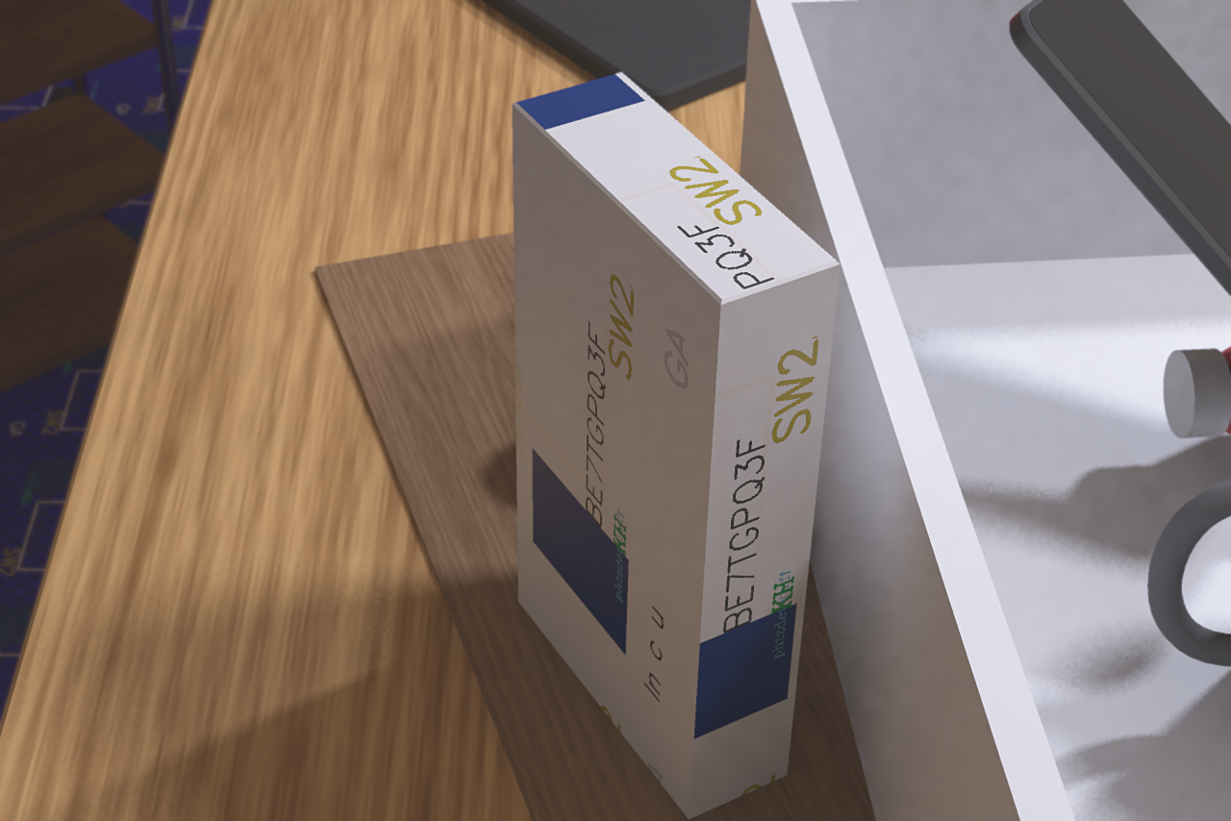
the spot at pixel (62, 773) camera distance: 63.3 cm
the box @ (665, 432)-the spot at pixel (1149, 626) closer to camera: the box @ (665, 432)
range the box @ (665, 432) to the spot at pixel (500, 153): 37.3 cm
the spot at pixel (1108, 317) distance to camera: 81.0 cm
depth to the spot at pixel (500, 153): 90.2 cm
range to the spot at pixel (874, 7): 76.0 cm
